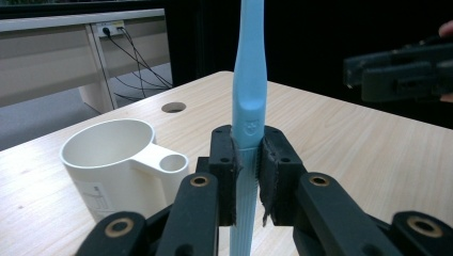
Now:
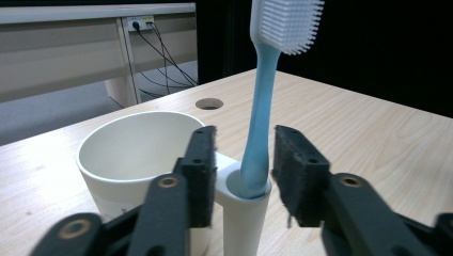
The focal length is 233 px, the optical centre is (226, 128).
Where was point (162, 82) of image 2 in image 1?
[138, 85]
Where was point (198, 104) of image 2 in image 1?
[164, 108]
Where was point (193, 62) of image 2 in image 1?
[167, 64]
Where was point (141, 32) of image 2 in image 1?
[112, 37]
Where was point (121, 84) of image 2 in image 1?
[95, 90]
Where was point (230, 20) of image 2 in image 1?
[199, 23]
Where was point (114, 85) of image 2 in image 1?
[89, 91]
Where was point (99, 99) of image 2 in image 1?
[74, 106]
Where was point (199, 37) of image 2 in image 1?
[170, 41]
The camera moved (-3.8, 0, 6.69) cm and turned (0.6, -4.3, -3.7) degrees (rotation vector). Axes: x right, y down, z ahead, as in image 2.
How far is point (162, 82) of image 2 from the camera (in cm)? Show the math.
In image 1: (138, 85)
Lens distortion: small
Without the rotation = (138, 85) rotated by (-0.6, 4.3, 3.7) degrees = (160, 84)
Shift in x = 160 − 162 = -2 px, too small to triangulate
Depth by eye ≈ 196.2 cm
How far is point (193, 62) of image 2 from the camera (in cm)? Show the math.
In image 1: (167, 64)
Lens distortion: small
Without the rotation = (167, 64) rotated by (-0.6, 4.3, 3.7) degrees = (189, 65)
Shift in x = 189 − 193 = -4 px, too small to triangulate
Depth by eye ≈ 180.2 cm
